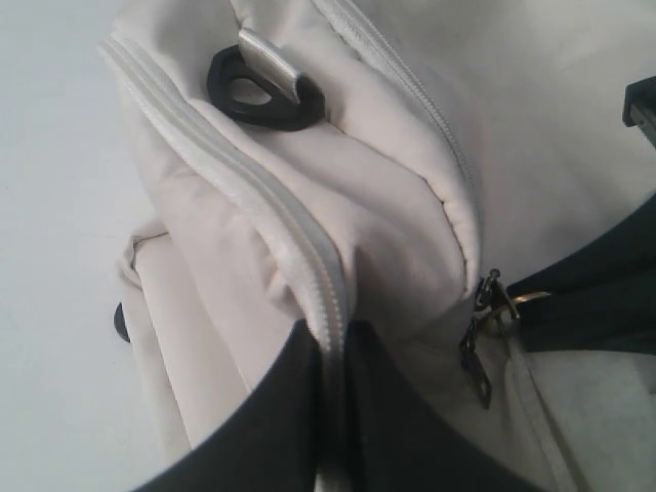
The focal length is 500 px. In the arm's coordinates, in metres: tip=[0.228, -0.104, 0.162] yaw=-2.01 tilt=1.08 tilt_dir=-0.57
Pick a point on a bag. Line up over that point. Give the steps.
Bag: pixel (388, 205)
Going straight down, the gripper lands at: (333, 357)
Offset right in the image: about 0.011 m
Offset up in the image: about 0.037 m
Image right, in the arm's axes = (cos(yaw), sin(yaw)) = (cos(-2.01), sin(-2.01)) = (-0.425, -0.905)
Image up, in the arm's axes = (-sin(yaw), cos(yaw)) = (0.905, -0.425)
Move = offset right * image right + offset up * image up = 0.011 * (-0.425, -0.905) + 0.037 * (0.905, -0.425) = (0.029, -0.026) m
Target = tip + move = (0.228, -0.104) + (0.029, -0.026) = (0.257, -0.130) m
Distance to move = sqrt(0.029^2 + (-0.026)^2) = 0.039 m
Lined up before moving (within 0.02 m)? 0.039 >= 0.02, so no
